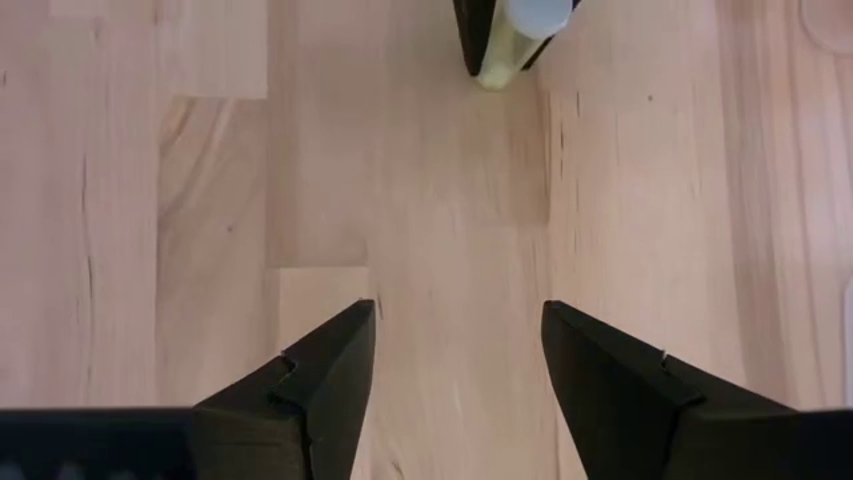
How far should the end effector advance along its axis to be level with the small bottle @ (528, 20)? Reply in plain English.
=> Estimated 8.5 centimeters.
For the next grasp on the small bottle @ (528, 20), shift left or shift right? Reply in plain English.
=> Looks like right.
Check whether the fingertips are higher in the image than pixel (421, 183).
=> No.
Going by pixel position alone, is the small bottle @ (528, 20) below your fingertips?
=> No.
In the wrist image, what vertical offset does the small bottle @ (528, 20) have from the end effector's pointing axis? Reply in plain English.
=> The small bottle @ (528, 20) is 7.7 centimeters up.
